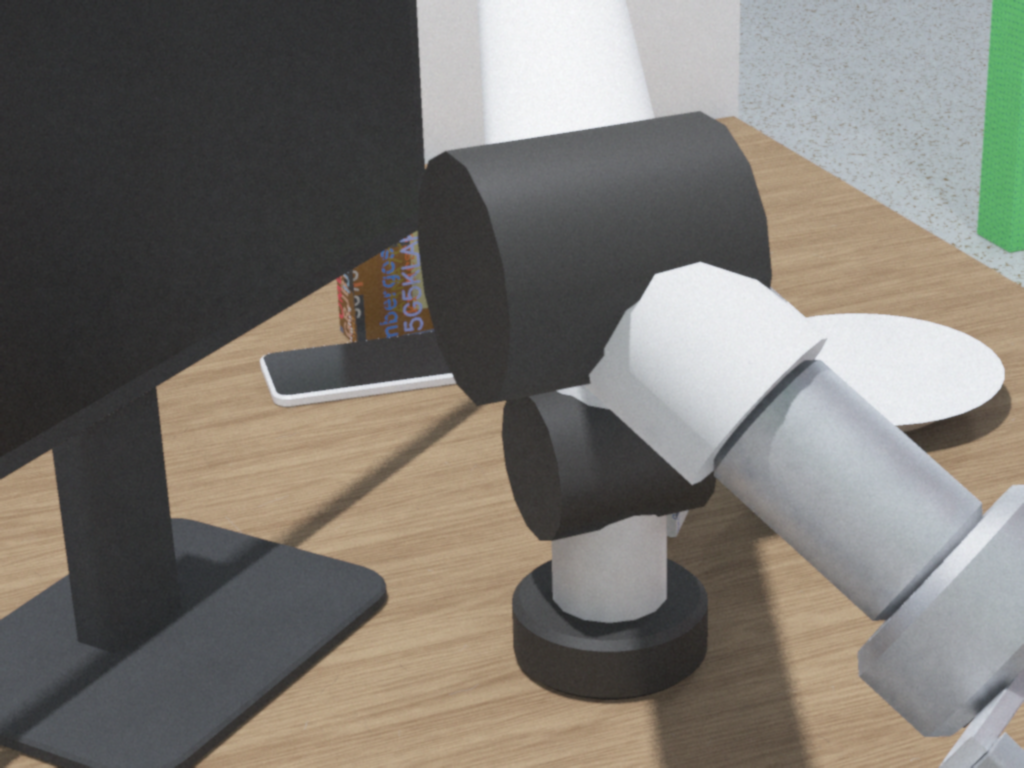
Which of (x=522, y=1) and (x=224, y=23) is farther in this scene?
(x=224, y=23)

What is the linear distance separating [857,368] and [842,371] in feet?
0.04

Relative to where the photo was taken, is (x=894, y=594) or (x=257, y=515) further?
(x=257, y=515)

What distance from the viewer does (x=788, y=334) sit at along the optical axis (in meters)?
0.61

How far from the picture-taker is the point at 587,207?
0.60 m

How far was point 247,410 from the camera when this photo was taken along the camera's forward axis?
1385 millimetres

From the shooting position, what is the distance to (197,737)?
102.6cm

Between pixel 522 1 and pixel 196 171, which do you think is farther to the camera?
pixel 196 171

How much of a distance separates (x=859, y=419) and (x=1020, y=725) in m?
0.47

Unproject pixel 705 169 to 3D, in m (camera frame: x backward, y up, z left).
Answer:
(-0.620, 0.063, -0.057)

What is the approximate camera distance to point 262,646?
110.0 centimetres

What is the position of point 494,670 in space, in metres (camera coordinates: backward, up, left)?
(-1.091, -0.148, 0.009)

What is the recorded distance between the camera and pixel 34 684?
1074 mm

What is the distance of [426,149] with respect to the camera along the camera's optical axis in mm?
1840

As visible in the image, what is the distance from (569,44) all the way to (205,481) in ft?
2.08

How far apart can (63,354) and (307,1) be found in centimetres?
24.6

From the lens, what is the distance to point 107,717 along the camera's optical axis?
1044 mm

